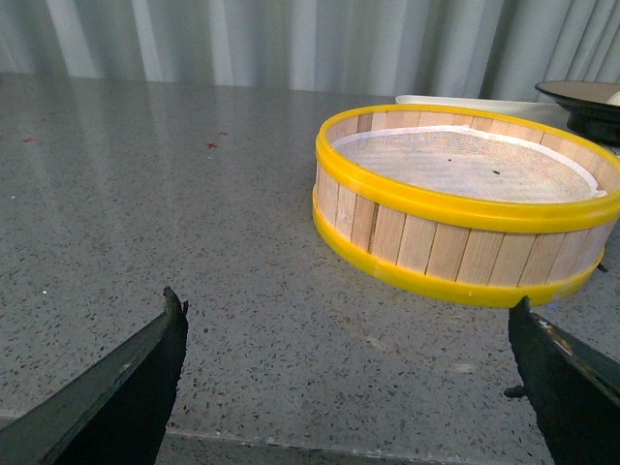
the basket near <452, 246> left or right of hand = right
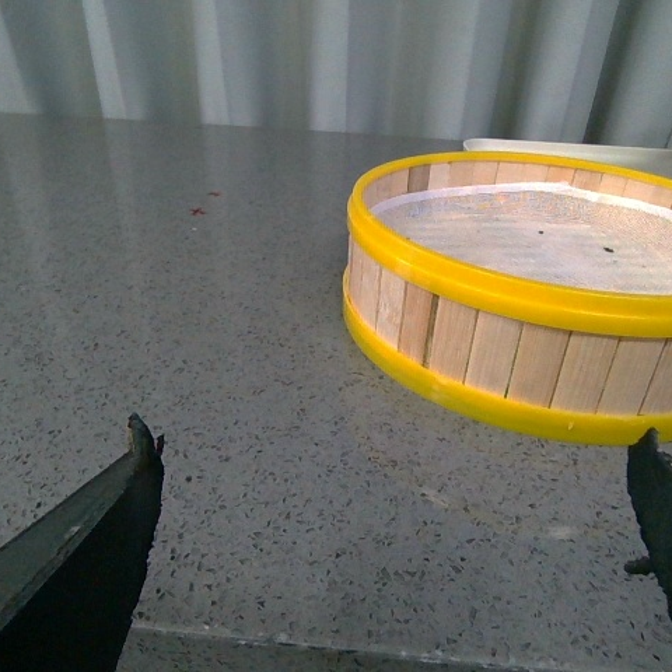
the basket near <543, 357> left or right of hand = right
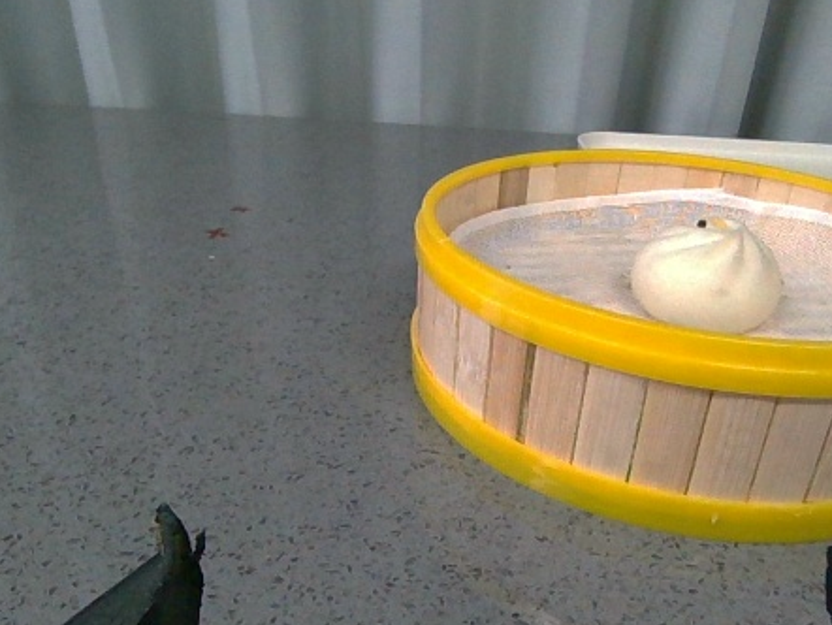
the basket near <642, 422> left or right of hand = right
